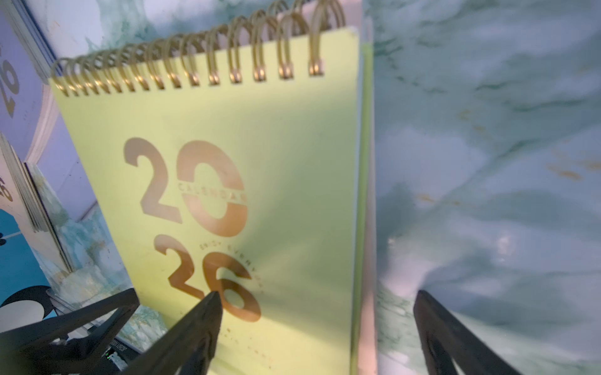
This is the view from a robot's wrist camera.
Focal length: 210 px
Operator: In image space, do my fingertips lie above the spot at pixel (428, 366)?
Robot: Yes.
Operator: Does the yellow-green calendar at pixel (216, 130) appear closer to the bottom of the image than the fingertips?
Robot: No.
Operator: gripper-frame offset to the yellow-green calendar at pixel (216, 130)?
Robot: The gripper should go 33 millimeters left, 71 millimeters up and 9 millimeters forward.
